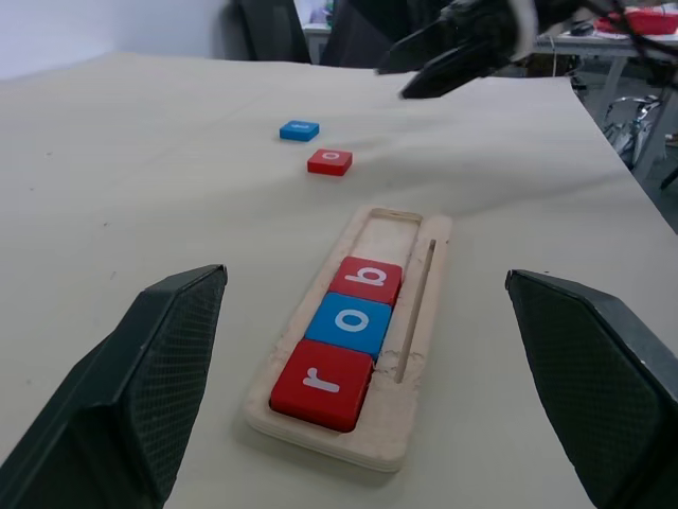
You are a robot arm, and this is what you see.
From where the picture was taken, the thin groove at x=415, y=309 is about 0.189 m away.
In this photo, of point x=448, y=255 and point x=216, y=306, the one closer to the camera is point x=216, y=306.
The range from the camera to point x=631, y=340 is 0.065 m.
